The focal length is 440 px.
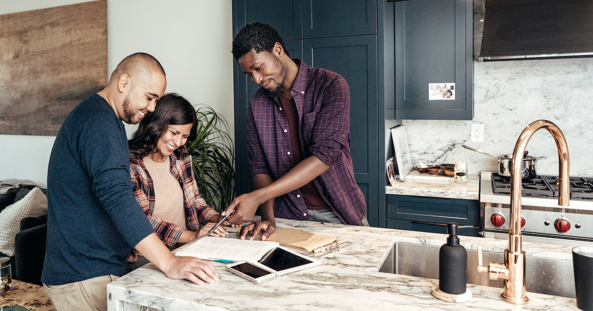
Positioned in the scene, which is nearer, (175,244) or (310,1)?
(175,244)

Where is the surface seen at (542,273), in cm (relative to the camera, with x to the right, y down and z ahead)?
(78, 37, 139)

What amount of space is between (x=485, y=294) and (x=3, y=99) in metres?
4.90

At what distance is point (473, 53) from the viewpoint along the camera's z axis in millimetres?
2871

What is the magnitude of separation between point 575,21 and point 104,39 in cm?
361

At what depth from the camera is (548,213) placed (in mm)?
2371

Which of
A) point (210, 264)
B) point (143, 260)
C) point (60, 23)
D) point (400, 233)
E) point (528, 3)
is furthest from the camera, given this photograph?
point (60, 23)

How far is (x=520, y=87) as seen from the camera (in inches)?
116

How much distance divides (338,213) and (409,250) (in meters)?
0.57

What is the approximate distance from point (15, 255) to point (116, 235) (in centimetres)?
213

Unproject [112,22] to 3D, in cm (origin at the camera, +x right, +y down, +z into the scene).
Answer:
(-164, -119, 393)

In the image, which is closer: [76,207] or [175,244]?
[76,207]

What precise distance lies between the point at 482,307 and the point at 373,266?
0.35m

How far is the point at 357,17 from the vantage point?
8.70ft

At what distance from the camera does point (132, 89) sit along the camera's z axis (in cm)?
151

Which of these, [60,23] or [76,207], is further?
[60,23]

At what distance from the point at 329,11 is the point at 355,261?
5.97 feet

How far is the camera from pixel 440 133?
10.5 ft

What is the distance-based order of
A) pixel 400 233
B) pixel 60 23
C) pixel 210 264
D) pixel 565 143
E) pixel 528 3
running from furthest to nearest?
1. pixel 60 23
2. pixel 528 3
3. pixel 400 233
4. pixel 210 264
5. pixel 565 143

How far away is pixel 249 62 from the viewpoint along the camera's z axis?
1890mm

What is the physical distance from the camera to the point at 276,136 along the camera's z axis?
214 cm

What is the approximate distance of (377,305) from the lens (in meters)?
1.07

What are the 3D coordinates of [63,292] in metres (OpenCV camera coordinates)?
(-0.79, 0.46, 1.48)
